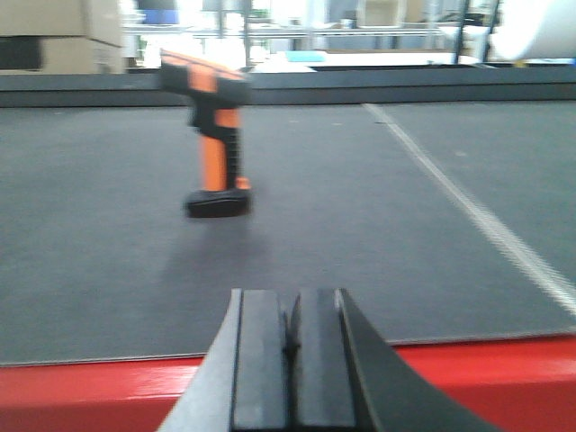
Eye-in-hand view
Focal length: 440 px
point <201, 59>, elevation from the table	17.9 cm
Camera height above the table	22.4 cm
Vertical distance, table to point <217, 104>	13.6 cm
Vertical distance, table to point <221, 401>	16.2 cm
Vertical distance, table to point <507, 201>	0.0 cm
